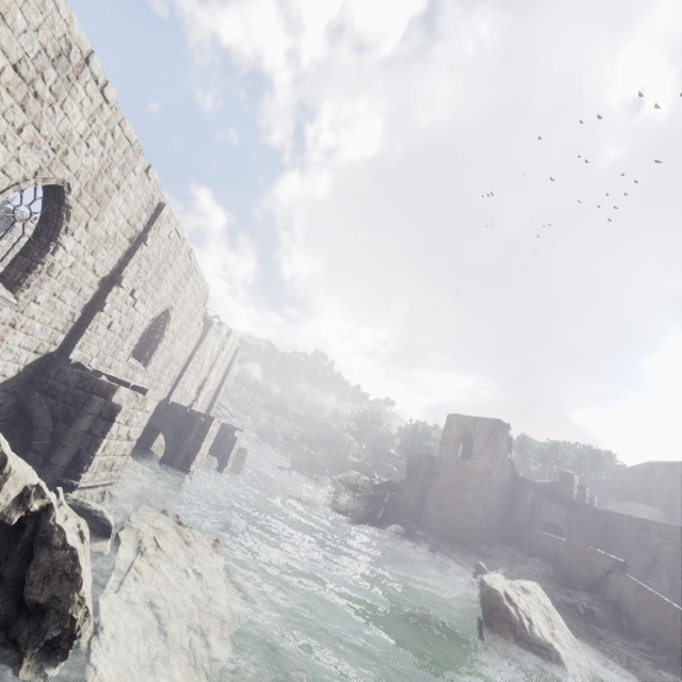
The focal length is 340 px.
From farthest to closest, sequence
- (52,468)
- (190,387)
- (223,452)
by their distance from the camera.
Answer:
(223,452) > (190,387) > (52,468)

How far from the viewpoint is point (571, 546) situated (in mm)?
23672

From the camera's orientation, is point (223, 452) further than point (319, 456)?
No

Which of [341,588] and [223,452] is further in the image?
[223,452]

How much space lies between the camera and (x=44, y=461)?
31.6 ft

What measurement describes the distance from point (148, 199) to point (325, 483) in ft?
108

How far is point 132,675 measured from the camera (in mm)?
5801

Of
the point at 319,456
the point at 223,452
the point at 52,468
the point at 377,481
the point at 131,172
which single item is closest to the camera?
the point at 52,468

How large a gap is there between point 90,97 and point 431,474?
37.7m

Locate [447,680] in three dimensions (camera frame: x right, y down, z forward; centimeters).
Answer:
(383, 1225, 1230)

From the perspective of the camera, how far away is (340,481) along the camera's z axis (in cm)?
4378

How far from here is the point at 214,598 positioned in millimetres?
8617

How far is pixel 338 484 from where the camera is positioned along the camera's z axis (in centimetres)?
4406

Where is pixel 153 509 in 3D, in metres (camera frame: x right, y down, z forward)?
(-6.62, 5.97, 12.06)

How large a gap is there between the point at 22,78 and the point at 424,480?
128 feet

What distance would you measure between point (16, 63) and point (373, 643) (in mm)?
19488

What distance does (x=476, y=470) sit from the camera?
102ft

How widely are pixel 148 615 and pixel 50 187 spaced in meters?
10.6

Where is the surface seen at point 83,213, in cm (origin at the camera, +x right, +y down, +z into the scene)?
(-744, -368, 986)

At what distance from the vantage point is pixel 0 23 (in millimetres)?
6434

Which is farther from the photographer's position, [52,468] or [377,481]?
[377,481]

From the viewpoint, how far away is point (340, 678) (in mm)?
9672

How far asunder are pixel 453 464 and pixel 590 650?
56.4 ft
